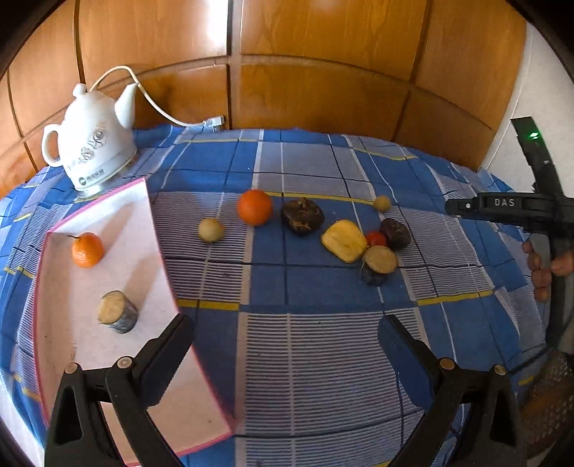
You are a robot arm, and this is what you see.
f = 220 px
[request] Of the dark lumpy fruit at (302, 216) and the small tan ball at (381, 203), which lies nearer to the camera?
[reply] the dark lumpy fruit
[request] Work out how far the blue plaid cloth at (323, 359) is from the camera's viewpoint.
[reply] 164 mm
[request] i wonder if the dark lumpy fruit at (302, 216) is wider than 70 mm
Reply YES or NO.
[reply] NO
